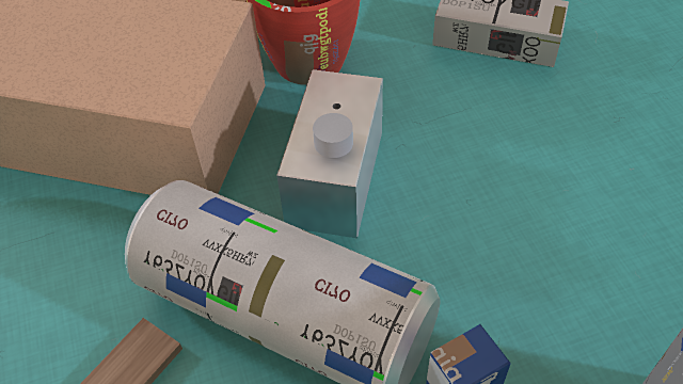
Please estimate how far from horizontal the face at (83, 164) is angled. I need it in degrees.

90°

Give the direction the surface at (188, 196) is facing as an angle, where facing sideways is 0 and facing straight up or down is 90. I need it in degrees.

68°

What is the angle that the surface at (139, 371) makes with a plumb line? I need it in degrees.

90°

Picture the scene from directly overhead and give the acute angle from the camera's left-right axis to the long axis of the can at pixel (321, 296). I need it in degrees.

28°

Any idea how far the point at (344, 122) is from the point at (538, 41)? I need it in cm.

15.0 centimetres

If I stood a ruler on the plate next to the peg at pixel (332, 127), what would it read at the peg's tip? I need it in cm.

1.1 centimetres

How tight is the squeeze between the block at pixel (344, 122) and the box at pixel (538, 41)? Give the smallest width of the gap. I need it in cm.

7.9 centimetres

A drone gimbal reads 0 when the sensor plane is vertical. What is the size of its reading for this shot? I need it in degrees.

53°

